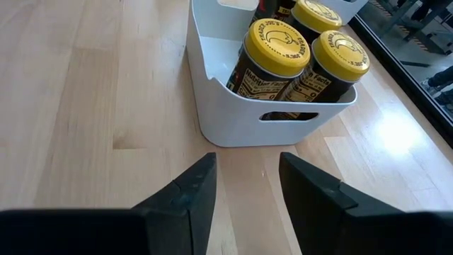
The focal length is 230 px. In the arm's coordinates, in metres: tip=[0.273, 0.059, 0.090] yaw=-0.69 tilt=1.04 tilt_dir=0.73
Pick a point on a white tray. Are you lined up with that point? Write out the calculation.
White tray: at (211, 112)
Going straight down, the gripper lands at: (209, 224)
Offset right in the picture ≈ -0.010 m
Offset up in the picture ≈ 0.080 m
Picture right, in the arm's axes = (cos(yaw), sin(yaw)) = (cos(-0.69), sin(-0.69)) = (0.771, -0.637)
Picture up, in the arm's axes = (-sin(yaw), cos(yaw)) = (0.637, 0.771)
Move = offset right · picture right + offset up · picture up = -0.010 · (0.771, -0.637) + 0.080 · (0.637, 0.771) = (0.043, 0.068) m
Goal = tip + move = (0.273, 0.059) + (0.043, 0.068) = (0.316, 0.127) m
Distance to move = √(0.043² + 0.068²) = 0.080 m
Lined up (within 0.02 m)? 0.080 ≥ 0.02, so no
